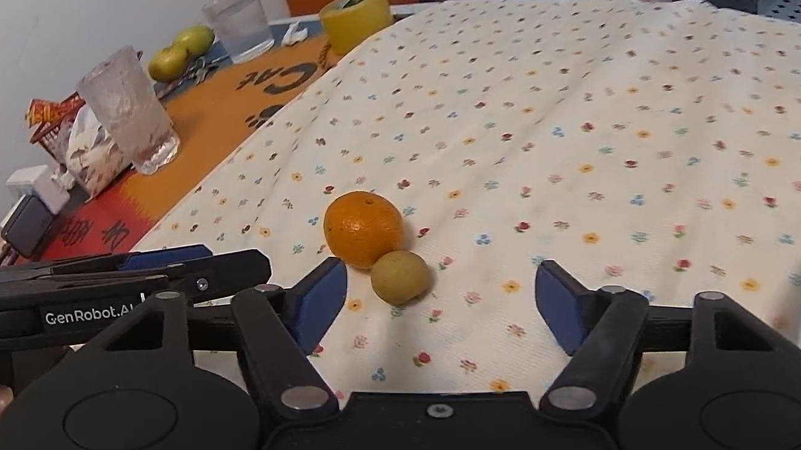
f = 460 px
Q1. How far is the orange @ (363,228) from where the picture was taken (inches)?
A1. 8.8 in

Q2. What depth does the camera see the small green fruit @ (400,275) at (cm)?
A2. 20.9 cm

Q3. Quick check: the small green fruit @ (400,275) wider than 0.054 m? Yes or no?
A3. no

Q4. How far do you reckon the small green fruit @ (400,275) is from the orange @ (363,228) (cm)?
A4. 3.1 cm

